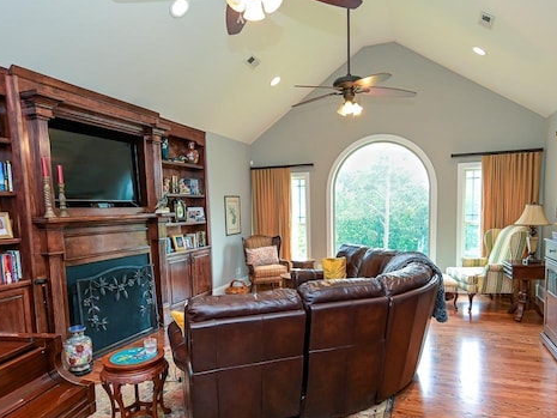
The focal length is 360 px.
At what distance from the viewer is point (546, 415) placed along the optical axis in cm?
235

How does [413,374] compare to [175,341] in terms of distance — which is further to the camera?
[413,374]

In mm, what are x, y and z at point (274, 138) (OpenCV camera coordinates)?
(-55, -1298, 6693)

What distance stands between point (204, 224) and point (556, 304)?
15.0 feet

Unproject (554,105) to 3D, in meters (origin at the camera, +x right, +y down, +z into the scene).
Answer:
(3.55, -1.32, 4.54)

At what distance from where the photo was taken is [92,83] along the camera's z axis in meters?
3.56

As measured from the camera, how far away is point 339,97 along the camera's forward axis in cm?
607

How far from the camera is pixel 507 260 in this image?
441 cm

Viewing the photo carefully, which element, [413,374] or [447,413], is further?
[413,374]

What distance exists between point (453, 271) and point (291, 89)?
3.71 meters

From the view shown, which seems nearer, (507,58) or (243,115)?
(507,58)

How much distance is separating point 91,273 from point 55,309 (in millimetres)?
500

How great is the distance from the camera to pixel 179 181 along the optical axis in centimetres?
525

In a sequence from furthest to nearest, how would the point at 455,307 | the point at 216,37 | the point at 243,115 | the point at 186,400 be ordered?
the point at 243,115 > the point at 455,307 > the point at 216,37 > the point at 186,400

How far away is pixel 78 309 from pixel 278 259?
337cm

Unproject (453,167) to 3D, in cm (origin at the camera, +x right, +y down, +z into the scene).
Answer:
(277, -65, 559)

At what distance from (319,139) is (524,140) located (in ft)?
10.3

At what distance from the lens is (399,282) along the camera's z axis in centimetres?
245

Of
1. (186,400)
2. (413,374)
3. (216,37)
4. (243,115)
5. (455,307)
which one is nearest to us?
(186,400)

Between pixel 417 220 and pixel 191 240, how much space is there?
376cm

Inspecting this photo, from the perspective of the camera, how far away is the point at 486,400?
2.55 meters

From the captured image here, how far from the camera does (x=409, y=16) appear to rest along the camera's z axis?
451cm

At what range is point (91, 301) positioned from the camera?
3590mm
